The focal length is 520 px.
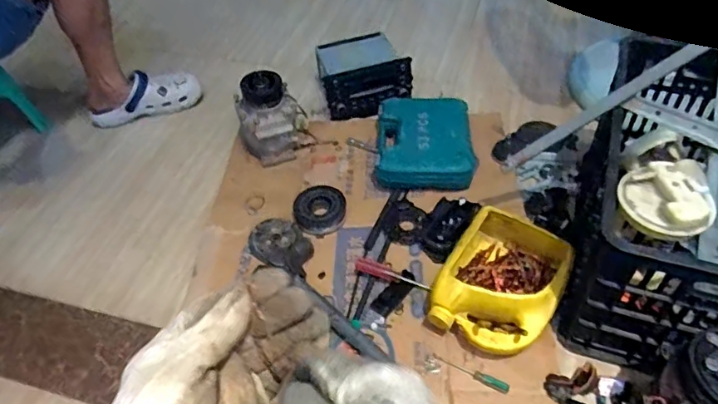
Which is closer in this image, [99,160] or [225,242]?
[225,242]

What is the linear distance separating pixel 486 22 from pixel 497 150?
616mm

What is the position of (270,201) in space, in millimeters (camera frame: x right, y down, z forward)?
(-188, -1, 1099)

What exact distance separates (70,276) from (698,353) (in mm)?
1069

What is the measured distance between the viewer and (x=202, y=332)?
0.32 meters

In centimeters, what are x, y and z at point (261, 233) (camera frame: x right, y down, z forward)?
(-19.2, 6.1, 101.6)

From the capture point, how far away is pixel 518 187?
1084 mm

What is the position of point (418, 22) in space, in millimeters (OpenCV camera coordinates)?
(187, -563, 1627)

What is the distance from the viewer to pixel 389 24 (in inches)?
63.21

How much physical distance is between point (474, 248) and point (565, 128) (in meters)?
0.26

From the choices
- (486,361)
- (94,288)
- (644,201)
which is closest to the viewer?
(644,201)

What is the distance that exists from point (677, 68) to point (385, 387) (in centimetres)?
70.1

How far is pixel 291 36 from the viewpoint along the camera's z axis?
62.46 inches

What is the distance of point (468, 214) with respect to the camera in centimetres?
94.2

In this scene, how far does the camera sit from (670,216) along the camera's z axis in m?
0.67

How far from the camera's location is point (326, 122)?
128.2cm

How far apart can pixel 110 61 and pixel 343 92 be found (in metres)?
0.60

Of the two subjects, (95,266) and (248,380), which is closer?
(248,380)

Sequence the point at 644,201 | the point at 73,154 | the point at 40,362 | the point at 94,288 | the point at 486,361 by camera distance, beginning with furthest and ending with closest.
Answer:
the point at 73,154, the point at 94,288, the point at 40,362, the point at 486,361, the point at 644,201

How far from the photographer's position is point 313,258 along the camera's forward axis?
0.98m

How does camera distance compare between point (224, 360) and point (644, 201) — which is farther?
point (644, 201)

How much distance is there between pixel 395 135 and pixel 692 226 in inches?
24.66

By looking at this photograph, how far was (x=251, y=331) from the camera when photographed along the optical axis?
34.8 cm
